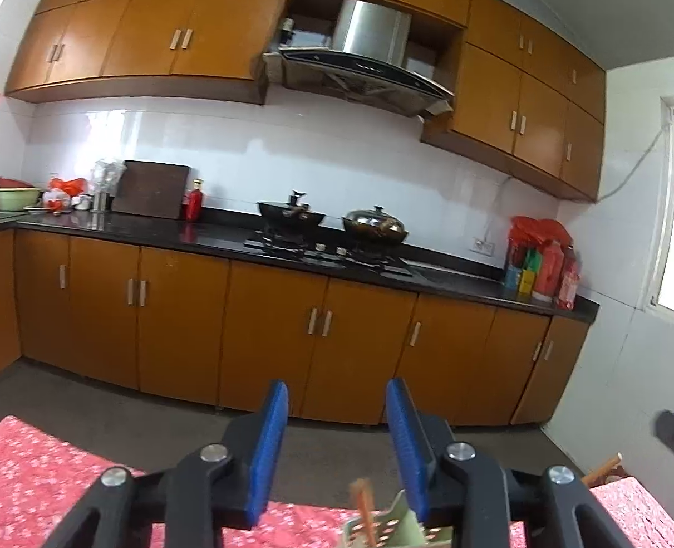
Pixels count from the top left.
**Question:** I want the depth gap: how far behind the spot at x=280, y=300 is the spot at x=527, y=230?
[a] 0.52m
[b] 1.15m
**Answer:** [a] 0.52m

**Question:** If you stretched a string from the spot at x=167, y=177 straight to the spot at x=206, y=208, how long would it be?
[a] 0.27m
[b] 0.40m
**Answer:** [a] 0.27m

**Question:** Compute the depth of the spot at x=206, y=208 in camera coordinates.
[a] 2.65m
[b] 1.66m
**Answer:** [b] 1.66m

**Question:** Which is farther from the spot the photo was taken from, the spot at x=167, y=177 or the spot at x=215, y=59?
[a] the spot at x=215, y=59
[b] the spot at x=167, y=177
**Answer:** [b] the spot at x=167, y=177

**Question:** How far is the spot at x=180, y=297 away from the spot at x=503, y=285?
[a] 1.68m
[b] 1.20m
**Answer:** [a] 1.68m

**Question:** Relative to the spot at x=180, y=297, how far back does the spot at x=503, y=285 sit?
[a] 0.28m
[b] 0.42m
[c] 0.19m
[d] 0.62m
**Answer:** [d] 0.62m

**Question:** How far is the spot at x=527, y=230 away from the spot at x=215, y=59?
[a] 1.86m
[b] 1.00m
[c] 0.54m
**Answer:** [a] 1.86m

